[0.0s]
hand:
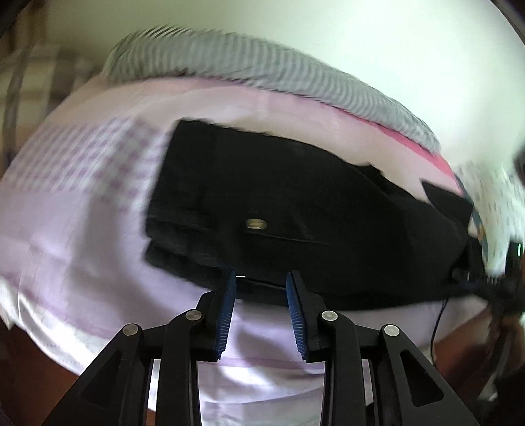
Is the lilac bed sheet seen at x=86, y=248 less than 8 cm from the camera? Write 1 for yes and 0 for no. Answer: 0
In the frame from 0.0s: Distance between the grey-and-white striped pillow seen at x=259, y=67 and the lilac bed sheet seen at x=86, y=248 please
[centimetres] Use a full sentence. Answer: A straight line from the grey-and-white striped pillow seen at x=259, y=67 to the lilac bed sheet seen at x=86, y=248 would be 40.6 cm long.
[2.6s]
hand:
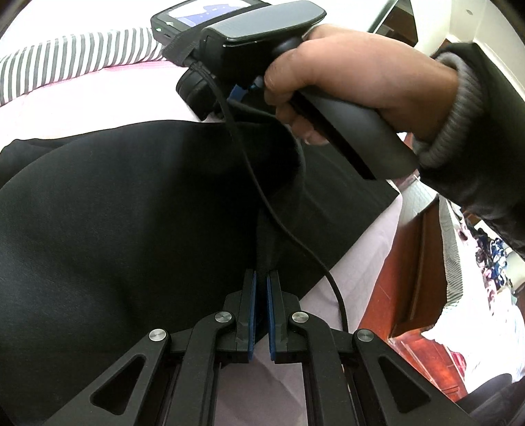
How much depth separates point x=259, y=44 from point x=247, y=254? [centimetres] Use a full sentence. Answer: Behind point x=259, y=44, at a greater camera distance, sits point x=247, y=254, by 6.5 cm.
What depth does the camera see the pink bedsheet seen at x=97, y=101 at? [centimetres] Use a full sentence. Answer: The range from the camera to the pink bedsheet seen at x=97, y=101 is 17.5 cm.
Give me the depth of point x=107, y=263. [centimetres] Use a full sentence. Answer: The z-distance from the camera to point x=107, y=263 is 9.7 cm.
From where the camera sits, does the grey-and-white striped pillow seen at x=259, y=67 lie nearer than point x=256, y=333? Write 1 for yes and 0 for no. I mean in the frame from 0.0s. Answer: 0
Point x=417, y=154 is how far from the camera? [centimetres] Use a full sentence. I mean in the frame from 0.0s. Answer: Point x=417, y=154 appears at a camera distance of 50.7 cm.
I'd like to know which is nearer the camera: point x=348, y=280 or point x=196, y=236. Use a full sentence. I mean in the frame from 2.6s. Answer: From the camera's viewpoint, the closer of point x=348, y=280 and point x=196, y=236 is point x=196, y=236.
